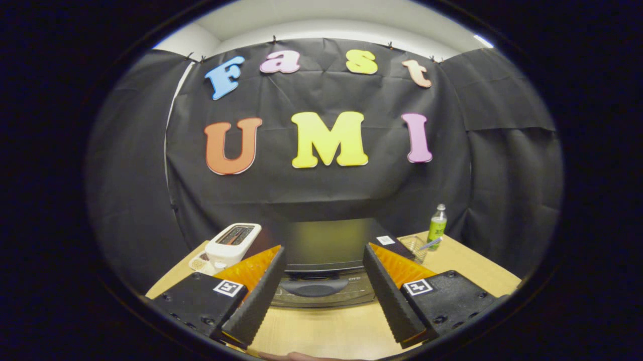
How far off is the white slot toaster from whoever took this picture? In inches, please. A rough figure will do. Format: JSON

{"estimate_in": 14}

